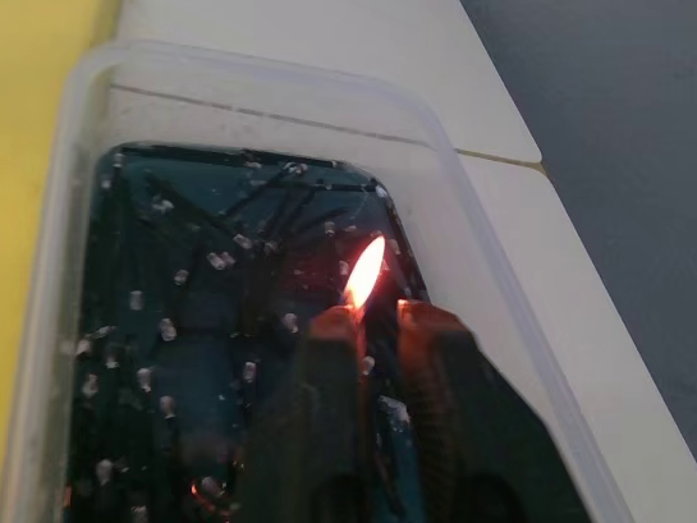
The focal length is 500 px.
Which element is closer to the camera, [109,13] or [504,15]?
[109,13]

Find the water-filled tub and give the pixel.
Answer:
(68,193)

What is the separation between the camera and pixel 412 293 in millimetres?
195

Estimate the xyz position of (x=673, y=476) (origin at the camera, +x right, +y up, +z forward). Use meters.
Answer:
(0.148, -0.098, 0.226)

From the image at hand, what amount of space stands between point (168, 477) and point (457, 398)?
0.092m

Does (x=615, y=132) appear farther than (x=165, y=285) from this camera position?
Yes

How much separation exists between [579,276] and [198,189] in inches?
8.96

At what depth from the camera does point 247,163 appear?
204mm

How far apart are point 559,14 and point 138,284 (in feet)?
1.365

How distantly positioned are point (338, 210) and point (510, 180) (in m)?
0.169

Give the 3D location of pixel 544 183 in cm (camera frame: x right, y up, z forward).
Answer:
(13.7, 5.4, 35.1)

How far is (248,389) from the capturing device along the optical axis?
0.147 m

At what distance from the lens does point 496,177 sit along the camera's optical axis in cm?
32.5

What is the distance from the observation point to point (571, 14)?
0.406 meters

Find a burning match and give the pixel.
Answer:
[358,297]

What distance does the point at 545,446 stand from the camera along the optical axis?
6.6 centimetres

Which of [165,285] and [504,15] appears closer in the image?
[165,285]

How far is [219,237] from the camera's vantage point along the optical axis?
0.582ft

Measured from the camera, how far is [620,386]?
0.819 feet
